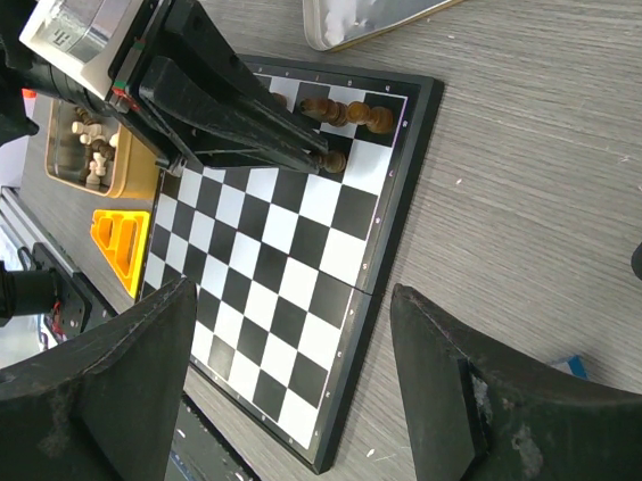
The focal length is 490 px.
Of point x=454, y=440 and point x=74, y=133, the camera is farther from point x=74, y=133.
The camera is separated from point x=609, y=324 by 0.253 m.
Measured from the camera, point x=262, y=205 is 0.394 m away.
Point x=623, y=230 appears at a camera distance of 0.250 m.
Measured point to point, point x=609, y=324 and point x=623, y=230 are 0.048 m apart.
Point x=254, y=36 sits 0.427 m from the camera.
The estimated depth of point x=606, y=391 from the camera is 0.072 m.
